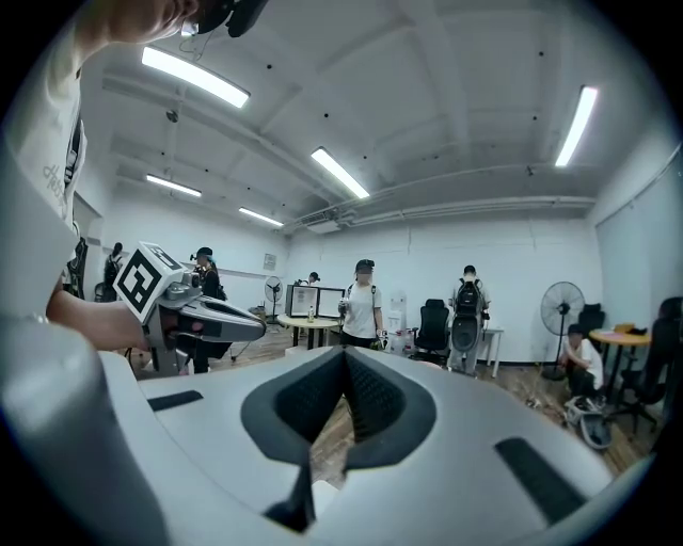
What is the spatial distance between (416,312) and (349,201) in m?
2.547

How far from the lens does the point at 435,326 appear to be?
2.411 meters

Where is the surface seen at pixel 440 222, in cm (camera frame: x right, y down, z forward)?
(187.3, -94.8, 282.8)

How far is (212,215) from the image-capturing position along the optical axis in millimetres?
3756

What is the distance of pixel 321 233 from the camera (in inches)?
179.06

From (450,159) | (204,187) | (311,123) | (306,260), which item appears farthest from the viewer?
(306,260)

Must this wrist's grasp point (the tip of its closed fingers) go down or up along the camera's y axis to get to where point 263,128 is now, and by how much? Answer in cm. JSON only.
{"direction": "up", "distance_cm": 222.5}

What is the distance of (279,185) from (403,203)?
2757mm

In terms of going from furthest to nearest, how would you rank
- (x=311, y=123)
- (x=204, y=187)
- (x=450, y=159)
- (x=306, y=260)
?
(x=306, y=260), (x=204, y=187), (x=450, y=159), (x=311, y=123)

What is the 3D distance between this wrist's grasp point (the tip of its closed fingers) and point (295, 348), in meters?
2.482

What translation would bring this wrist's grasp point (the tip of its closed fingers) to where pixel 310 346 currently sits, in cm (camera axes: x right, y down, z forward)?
(-49.0, 103.6, 207.4)

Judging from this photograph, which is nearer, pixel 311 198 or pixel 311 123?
pixel 311 123

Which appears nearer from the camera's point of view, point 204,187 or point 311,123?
point 311,123

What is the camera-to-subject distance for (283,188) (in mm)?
3355

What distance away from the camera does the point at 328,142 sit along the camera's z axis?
7.392 feet

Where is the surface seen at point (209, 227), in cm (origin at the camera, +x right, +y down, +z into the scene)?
(-380.9, -121.8, 371.3)

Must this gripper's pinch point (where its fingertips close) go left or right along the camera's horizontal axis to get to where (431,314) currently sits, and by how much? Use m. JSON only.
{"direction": "right", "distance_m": 1.505}

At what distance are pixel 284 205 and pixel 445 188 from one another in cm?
385.9

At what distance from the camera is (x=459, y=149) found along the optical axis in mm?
2029

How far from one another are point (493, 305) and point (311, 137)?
4.052 m

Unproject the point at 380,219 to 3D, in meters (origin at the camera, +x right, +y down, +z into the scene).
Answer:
(0.748, -1.074, 3.232)

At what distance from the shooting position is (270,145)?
6.941 ft

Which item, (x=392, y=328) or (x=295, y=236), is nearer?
(x=392, y=328)

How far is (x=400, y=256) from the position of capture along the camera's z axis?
127.03 inches

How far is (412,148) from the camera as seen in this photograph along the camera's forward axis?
2.259 metres

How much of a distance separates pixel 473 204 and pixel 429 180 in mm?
822

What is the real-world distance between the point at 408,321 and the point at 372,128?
3.374m
